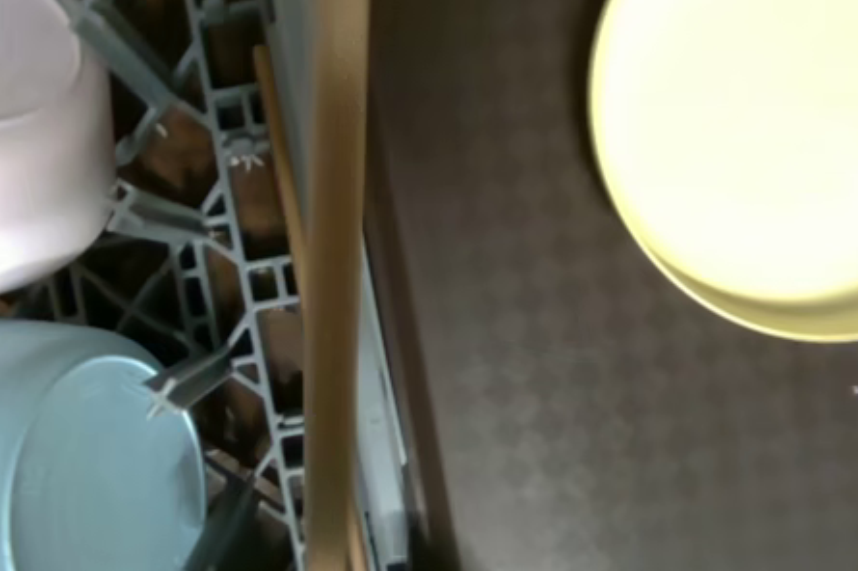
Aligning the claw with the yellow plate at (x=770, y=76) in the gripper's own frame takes 17.5cm to the right and 4.9cm up.
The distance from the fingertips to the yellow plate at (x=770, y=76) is 26.8cm.
